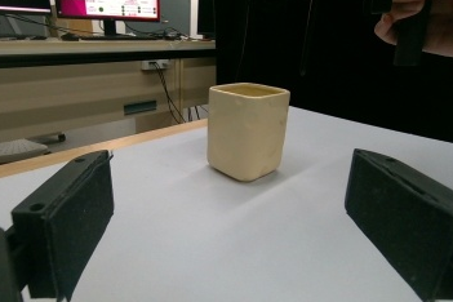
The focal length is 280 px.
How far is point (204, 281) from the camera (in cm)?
21.1
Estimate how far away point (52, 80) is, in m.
1.297
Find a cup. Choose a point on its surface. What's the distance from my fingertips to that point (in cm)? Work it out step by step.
Where the fingertips would meet: pixel (222, 165), depth ≈ 11.4 cm
Cup: pixel (247, 105), depth ≈ 30.9 cm
Forward = object depth - fingertip depth = 30.9 - 11.4 = 19.5 cm
Right of the fingertips ≈ 4.3 cm
Down from the fingertips ≈ -5.4 cm
Straight-line distance = √(forward² + right² + down²) = √(19.5² + 4.3² + (-5.4)²) = 20.7 cm
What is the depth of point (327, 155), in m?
0.438
